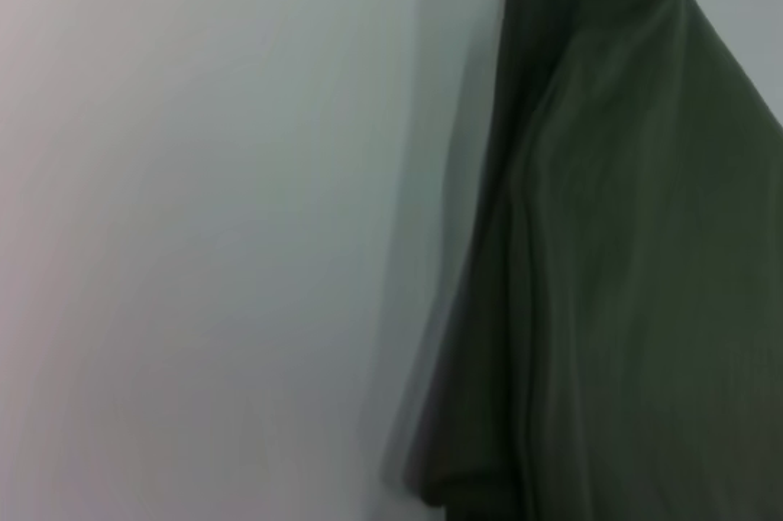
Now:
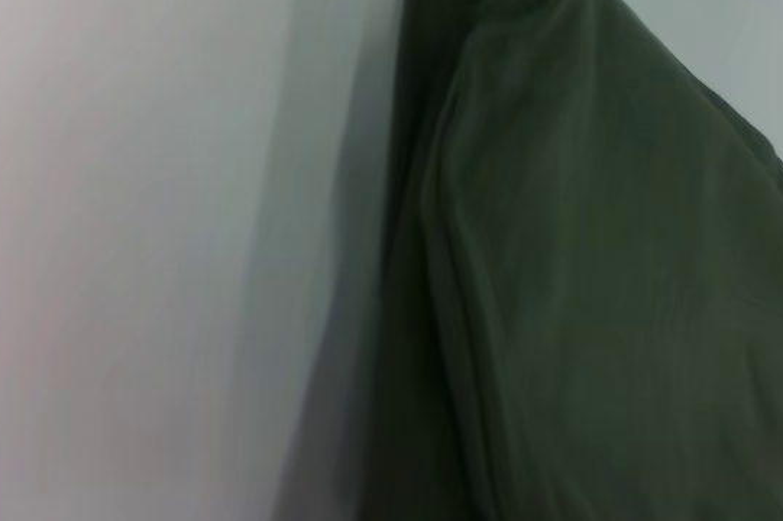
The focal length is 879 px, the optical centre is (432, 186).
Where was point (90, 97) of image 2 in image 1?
[262, 66]
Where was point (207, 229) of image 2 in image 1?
[348, 191]
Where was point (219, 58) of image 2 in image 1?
[359, 43]
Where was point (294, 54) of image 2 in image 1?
[417, 46]
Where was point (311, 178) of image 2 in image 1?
[429, 157]
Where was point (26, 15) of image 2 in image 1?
out of view
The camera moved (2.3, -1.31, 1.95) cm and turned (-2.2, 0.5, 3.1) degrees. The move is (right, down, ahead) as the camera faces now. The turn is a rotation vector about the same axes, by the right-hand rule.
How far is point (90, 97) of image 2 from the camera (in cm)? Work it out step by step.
Same point in image 1: (262, 66)
Lens distortion: small
With the camera's turn undone = (262, 66) rotated by (2.2, -0.5, -3.1) degrees = (246, 41)
Shift in x = 246 − 90 = 156 px
Pixels from centre = 246 − 432 = -186 px
Depth = (focal length × move right − pixels from centre × move ahead) / shift = (879 × 2.3 − (-186) × 1.95) / 156 = (2021.7 − (-362.7)) / 156 = 2384.4 / 156 = 15.3 cm
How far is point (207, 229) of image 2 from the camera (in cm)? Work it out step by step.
Same point in image 1: (348, 191)
Lens distortion: small
With the camera's turn undone = (348, 191) rotated by (2.2, -0.5, -3.1) degrees = (340, 162)
Shift in x = 340 − 207 = 133 px
Pixels from centre = 340 − 432 = -92 px
Depth = (focal length × move right − pixels from centre × move ahead) / shift = (879 × 2.3 − (-92) × 1.95) / 133 = (2021.7 − (-179.4)) / 133 = 2201.1 / 133 = 16.5 cm
